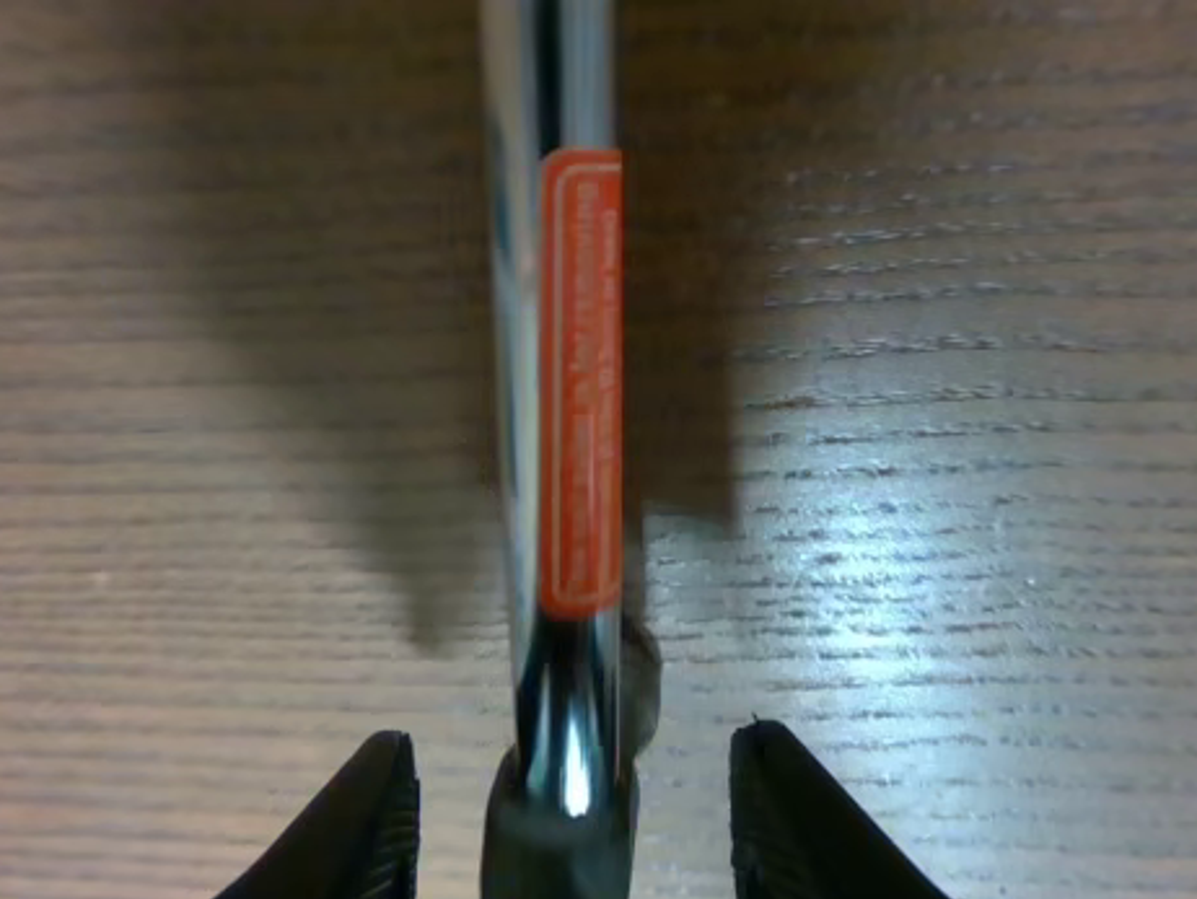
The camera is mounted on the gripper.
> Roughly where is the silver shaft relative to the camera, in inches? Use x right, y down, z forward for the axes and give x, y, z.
(-0.1, -1.1, 2.1)
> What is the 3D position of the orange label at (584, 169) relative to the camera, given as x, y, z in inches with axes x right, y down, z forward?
(-0.1, -0.8, 2.2)
